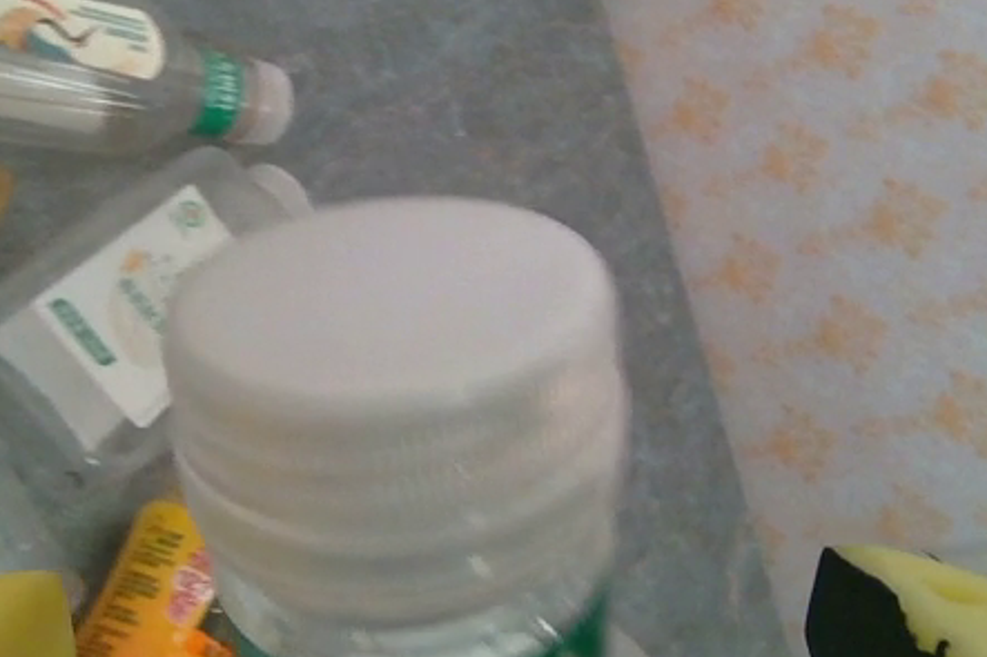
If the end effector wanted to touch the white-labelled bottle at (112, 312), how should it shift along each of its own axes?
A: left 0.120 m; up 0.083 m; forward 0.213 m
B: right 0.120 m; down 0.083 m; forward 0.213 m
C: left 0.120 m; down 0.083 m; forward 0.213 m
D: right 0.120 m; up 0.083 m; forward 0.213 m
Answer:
C
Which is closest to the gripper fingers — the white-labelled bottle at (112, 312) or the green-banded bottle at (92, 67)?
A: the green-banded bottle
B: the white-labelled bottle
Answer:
B
